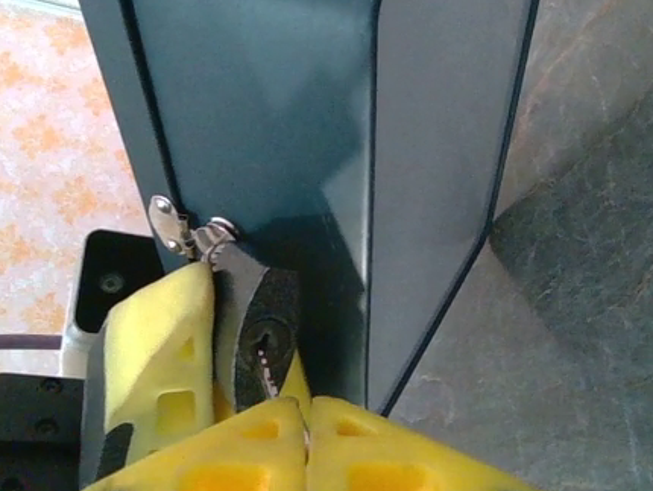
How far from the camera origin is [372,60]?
0.101 metres

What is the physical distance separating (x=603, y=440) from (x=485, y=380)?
7.5 centimetres

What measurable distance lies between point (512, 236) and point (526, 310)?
35mm

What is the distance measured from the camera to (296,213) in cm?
13.5

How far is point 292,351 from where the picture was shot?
5.30 inches

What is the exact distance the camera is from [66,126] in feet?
2.380

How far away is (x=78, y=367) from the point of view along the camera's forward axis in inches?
8.13

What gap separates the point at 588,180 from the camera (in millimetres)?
214

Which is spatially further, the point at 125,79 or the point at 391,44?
the point at 125,79

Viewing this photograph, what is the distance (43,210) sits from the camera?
2.310 feet

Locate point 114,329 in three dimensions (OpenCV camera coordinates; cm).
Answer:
(-5.2, 2.0, 14.4)

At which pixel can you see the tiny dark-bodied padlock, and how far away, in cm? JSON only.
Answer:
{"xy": [258, 319], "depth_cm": 12.7}

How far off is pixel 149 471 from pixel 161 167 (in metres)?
0.096

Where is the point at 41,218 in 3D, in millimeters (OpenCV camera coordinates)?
(-343, -33, 703)

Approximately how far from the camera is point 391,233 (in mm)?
140

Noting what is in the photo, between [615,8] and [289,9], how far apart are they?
0.164 m

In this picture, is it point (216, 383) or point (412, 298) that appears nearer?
point (216, 383)

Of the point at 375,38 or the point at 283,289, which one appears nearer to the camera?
the point at 375,38
